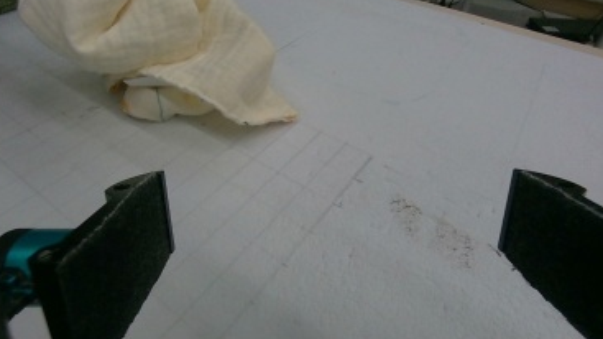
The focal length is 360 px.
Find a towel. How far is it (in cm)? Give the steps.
Location: (158, 32)
Endpoints: (41, 40), (273, 52)
Apparent size = sqrt((273 - 41)**2 + (52 - 40)**2) = 232 px
Physical size ~ 13.7 cm
Distance = focal length * physical size / apparent size = 360 * 13.7 / 232 = 21.3 cm
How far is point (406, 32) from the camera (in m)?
0.36
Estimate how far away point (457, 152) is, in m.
0.24
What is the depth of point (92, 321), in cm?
6.1
